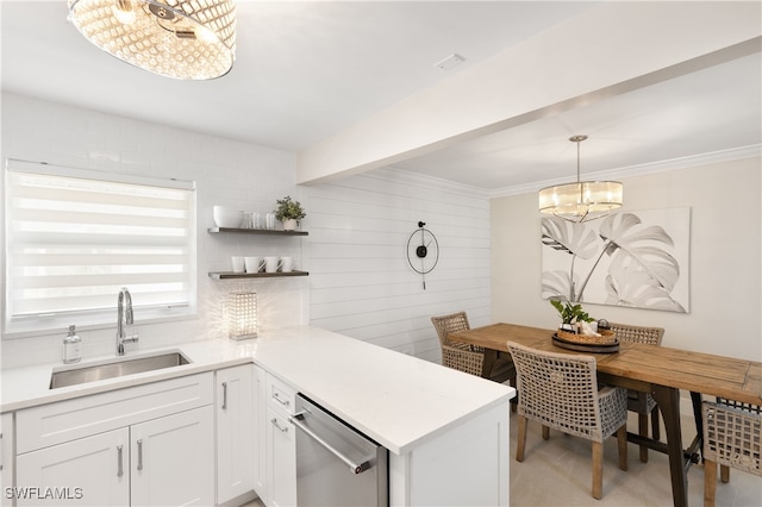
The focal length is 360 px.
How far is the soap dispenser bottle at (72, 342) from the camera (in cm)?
204.1
